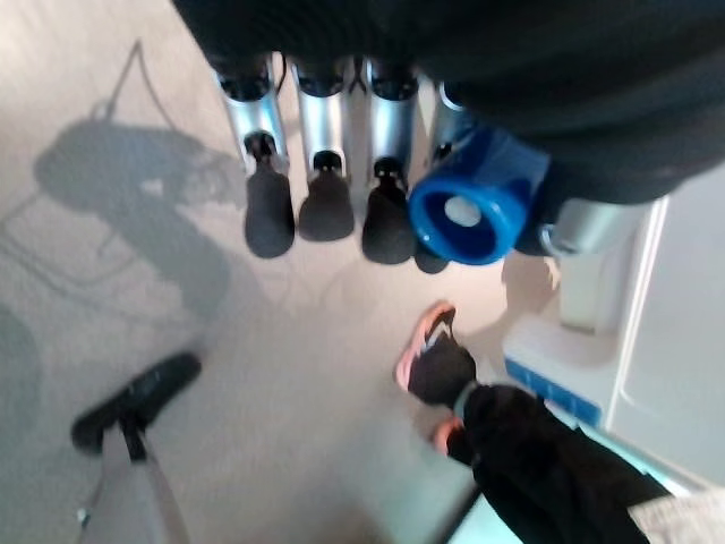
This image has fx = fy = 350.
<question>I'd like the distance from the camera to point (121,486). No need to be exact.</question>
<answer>Point (121,486) appears at a camera distance of 40 cm.</answer>
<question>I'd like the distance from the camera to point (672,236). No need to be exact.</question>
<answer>Point (672,236) appears at a camera distance of 25 cm.</answer>
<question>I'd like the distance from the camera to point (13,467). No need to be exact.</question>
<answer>Point (13,467) appears at a camera distance of 51 cm.</answer>
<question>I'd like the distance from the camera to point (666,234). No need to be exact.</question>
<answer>Point (666,234) appears at a camera distance of 25 cm.</answer>
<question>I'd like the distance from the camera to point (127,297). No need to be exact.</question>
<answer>Point (127,297) appears at a camera distance of 55 cm.</answer>
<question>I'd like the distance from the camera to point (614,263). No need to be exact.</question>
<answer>Point (614,263) appears at a camera distance of 30 cm.</answer>
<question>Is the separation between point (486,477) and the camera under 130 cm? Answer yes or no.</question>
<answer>Yes</answer>
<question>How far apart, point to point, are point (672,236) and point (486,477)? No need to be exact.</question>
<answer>Taking depth into account, point (672,236) and point (486,477) are 77 cm apart.</answer>
